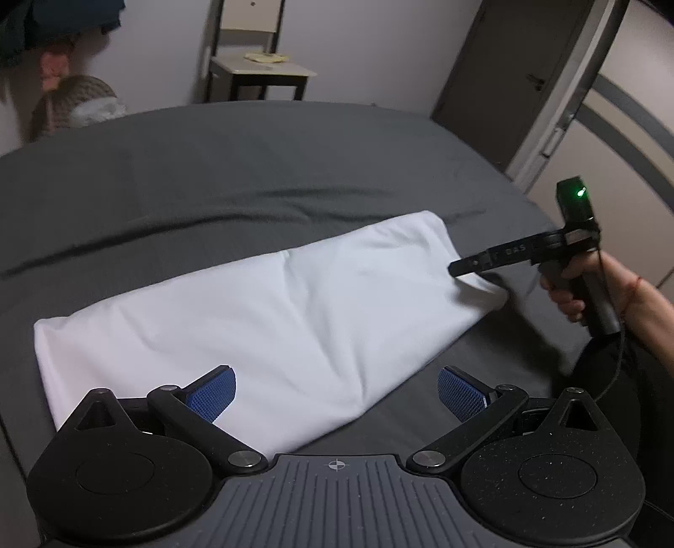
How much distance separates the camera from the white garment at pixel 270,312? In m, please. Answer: 0.260 m.
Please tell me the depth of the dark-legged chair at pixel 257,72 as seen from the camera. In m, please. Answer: 1.006 m.
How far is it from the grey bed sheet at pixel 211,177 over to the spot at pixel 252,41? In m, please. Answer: 1.420 m.
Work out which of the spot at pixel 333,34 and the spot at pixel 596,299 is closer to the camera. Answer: The spot at pixel 596,299.
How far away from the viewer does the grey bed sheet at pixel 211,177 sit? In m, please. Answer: 0.359 m.
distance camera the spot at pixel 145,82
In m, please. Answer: 1.070 m.
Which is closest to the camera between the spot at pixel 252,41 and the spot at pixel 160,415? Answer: The spot at pixel 160,415.
